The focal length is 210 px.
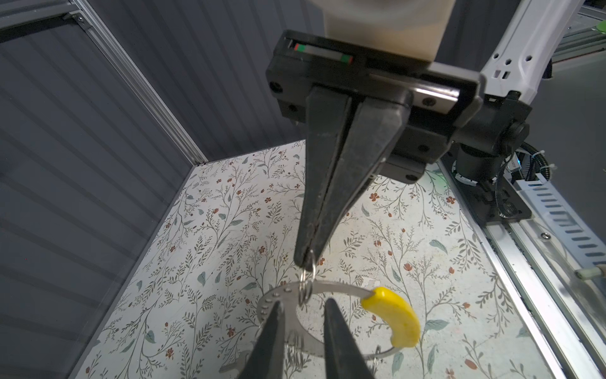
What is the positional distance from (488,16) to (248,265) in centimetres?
73.4

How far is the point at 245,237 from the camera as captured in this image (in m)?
0.47

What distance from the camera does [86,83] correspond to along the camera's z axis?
50.9 cm

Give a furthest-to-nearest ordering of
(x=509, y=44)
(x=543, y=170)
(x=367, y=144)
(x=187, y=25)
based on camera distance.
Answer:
(x=187, y=25) → (x=543, y=170) → (x=509, y=44) → (x=367, y=144)

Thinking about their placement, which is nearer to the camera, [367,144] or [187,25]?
[367,144]

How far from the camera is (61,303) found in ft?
1.36

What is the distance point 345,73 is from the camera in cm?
10.1

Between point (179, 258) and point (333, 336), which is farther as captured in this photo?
point (179, 258)

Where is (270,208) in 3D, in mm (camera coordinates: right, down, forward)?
(-76, 42, 505)

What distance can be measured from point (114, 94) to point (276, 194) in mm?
506

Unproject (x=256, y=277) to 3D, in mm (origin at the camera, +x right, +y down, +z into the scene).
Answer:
(-88, 154, 399)

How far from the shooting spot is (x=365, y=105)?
94 millimetres

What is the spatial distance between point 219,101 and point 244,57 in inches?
6.06

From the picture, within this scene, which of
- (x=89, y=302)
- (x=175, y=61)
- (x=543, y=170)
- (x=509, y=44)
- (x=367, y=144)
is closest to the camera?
(x=367, y=144)

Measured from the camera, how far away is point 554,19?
0.790 feet

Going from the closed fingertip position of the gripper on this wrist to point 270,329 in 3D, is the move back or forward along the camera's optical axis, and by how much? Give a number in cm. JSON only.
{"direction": "back", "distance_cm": 1.9}

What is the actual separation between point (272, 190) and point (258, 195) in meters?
0.04

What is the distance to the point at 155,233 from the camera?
581mm

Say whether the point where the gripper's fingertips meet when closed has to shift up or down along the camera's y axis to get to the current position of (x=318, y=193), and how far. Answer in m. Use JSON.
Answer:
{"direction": "up", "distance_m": 0.049}

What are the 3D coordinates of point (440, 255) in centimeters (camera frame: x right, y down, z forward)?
(21.1, 9.4, 32.7)

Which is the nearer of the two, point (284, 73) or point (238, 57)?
point (284, 73)

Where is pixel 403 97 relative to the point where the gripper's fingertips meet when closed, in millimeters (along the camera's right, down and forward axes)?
(45, -89, 0)

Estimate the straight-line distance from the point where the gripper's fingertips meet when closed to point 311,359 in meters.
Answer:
0.26

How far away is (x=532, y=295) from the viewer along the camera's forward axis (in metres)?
0.27

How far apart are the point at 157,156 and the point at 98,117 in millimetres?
163

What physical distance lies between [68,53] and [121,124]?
0.16m

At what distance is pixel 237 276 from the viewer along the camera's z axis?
0.41 metres
